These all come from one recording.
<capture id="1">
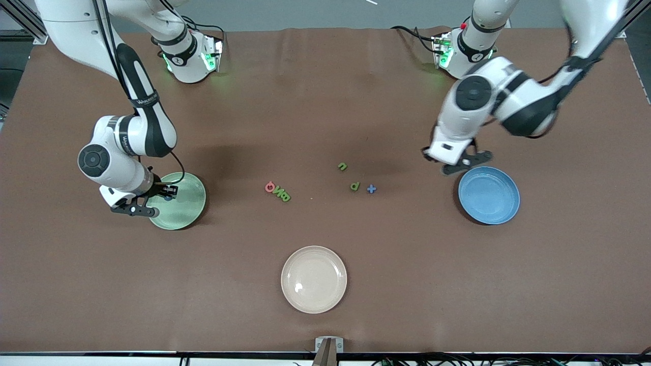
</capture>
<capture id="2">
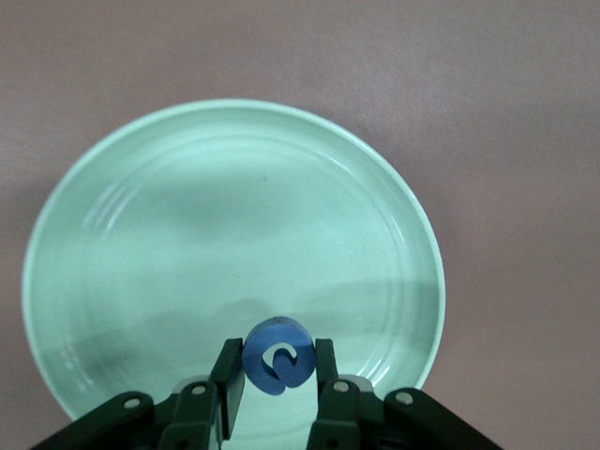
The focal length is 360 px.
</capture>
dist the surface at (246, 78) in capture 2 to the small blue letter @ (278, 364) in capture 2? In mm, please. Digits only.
133
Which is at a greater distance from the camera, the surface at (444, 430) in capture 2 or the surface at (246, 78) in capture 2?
surface at (246, 78) in capture 2
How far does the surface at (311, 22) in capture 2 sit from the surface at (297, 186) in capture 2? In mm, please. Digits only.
77
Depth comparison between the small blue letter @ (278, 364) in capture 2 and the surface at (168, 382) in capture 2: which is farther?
surface at (168, 382) in capture 2
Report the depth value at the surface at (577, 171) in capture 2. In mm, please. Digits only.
190
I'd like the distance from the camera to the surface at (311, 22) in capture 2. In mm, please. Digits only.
170
